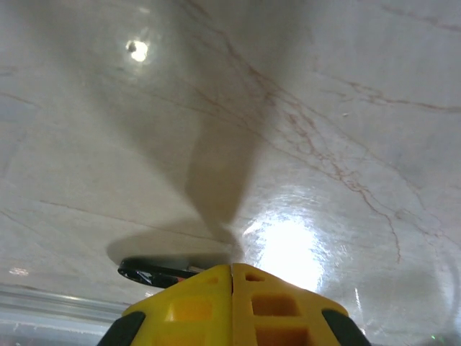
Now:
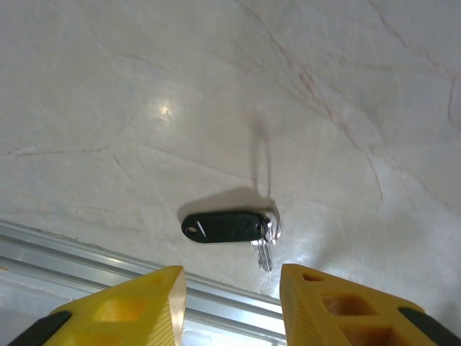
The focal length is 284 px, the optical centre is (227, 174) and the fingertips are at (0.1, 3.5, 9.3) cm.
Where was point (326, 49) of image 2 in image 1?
[347, 78]
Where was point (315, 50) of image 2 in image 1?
[324, 80]
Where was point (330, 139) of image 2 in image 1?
[335, 202]
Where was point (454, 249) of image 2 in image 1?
out of view
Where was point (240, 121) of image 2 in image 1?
[184, 178]
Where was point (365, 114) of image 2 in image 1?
[399, 175]
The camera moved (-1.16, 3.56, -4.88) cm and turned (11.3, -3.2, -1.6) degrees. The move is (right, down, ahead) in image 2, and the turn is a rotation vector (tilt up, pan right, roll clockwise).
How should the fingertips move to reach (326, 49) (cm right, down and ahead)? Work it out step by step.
In image 1: (347, 78)
Lens distortion: small
Corrected for the turn = (347, 78) rotated by (-11.3, 3.2, 1.6) degrees = (362, 139)
Shift in y = 139 − 49 = 90 px
Pixels from centre = 139 − 174 = -35 px
Depth = (focal length × move down − pixels from centre × move ahead) / shift = (284 × 3.56 − (-35) × (-4.88)) / 90 = (1011.04 − 170.8) / 90 = 840.24 / 90 = 9.3 cm
Right of the camera = (x − centre x) × depth / focal length = (326 − 227) × 9.3 / 284 = 3.2 cm
Down from the camera = (y − centre y) × depth / focal length = (49 − 174) × 9.3 / 284 = -4.1 cm
Offset = (right, down, depth) − fingertips = (3.2, -4.1, 9.3) − (0.1, 3.5, 9.3) = (3.1, -7.6, 0.0) cm
Is that point where the fingertips would close? no
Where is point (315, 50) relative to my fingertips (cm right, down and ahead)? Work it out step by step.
In image 1: (324, 80)
Lens distortion: small
Corrected for the turn = (324, 80) rotated by (-11.3, 3.2, 1.6) degrees = (339, 141)
Shift in y = 141 − 50 = 91 px
Pixels from centre = 141 − 174 = -33 px
Depth = (focal length × move down − pixels from centre × move ahead) / shift = (284 × 3.56 − (-33) × (-4.88)) / 91 = (1011.04 − 161.04) / 91 = 850 / 91 = 9.3 cm
Right of the camera = (x − centre x) × depth / focal length = (315 − 227) × 9.3 / 284 = 2.9 cm
Down from the camera = (y − centre y) × depth / focal length = (50 − 174) × 9.3 / 284 = -4.1 cm
Offset = (right, down, depth) − fingertips = (2.9, -4.1, 9.3) − (0.1, 3.5, 9.3) = (2.8, -7.6, 0.0) cm
Is that point where the fingertips would close? no
